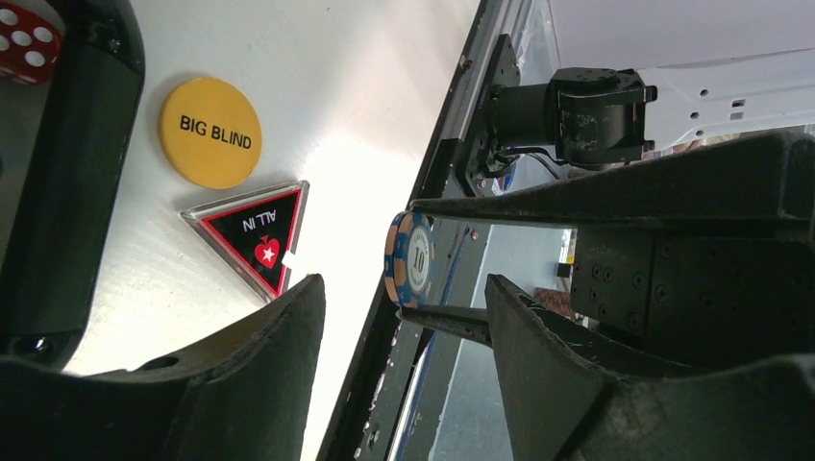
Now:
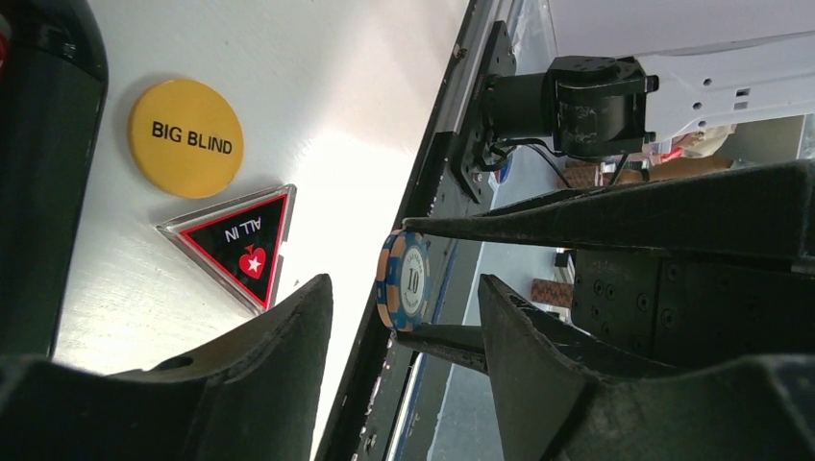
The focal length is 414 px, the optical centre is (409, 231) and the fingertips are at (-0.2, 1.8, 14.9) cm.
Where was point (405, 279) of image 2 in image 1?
[411, 256]
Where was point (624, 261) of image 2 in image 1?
[620, 244]
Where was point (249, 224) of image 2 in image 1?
[265, 215]
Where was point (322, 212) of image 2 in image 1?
[332, 209]
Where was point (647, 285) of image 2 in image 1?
[642, 264]
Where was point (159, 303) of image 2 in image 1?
[179, 286]
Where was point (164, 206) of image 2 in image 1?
[188, 195]
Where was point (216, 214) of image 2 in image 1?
[235, 204]
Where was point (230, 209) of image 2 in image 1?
[247, 201]
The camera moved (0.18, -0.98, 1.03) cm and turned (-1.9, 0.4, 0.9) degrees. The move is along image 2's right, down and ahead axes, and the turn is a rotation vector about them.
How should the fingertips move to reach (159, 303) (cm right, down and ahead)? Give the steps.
Match in image 1: (179, 286)
Lens distortion: small
Corrected for the turn = (179, 286) rotated by (1.9, -0.4, -0.9) degrees = (177, 276)
Disparity in y = 276 - 303 = -27 px
Pixels from centre = 276 - 231 = 45 px
Depth = (focal length × move down - pixels from centre × move ahead) / disparity = (414 × (-0.98) - 45 × 1.03) / (-27) = (-405.72 - 46.35) / (-27) = -452.07 / (-27) = 16.7 cm
Right of the camera = (x - centre x) × depth / focal length = (159 - 409) × 16.7 / 414 = -10.1 cm
Down from the camera = (y - centre y) × depth / focal length = (303 - 231) × 16.7 / 414 = 2.9 cm
Offset = (right, down, depth) - fingertips = (-10.1, 2.9, 16.7) - (-0.2, 1.8, 14.9) = (-9.9, 1.1, 1.8) cm
Would closing now pinch that exact spot? no
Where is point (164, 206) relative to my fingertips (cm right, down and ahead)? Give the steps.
Match in image 1: (188, 195)
Lens distortion: small
Corrected for the turn = (188, 195) rotated by (1.9, -0.4, -0.9) degrees = (183, 184)
Disparity in y = 184 - 206 = -22 px
Pixels from centre = 184 - 231 = -47 px
Depth = (focal length × move down - pixels from centre × move ahead) / disparity = (414 × (-0.98) - (-47) × 1.03) / (-22) = (-405.72 - (-48.41)) / (-22) = -357.31 / (-22) = 16.2 cm
Right of the camera = (x - centre x) × depth / focal length = (164 - 409) × 16.2 / 414 = -9.6 cm
Down from the camera = (y - centre y) × depth / focal length = (206 - 231) × 16.2 / 414 = -1.0 cm
Offset = (right, down, depth) - fingertips = (-9.6, -1.0, 16.2) - (-0.2, 1.8, 14.9) = (-9.4, -2.8, 1.3) cm
Would closing now pinch that exact spot? no
